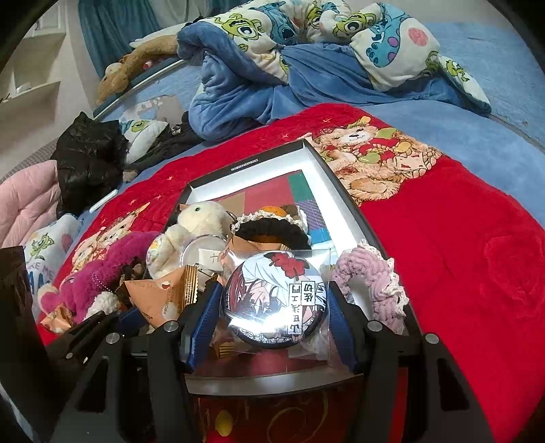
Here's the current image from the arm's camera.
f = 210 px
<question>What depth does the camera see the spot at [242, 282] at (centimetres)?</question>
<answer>11.7cm</answer>
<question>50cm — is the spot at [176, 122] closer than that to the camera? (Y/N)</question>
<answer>N</answer>
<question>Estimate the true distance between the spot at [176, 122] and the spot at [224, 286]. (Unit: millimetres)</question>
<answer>1278mm</answer>
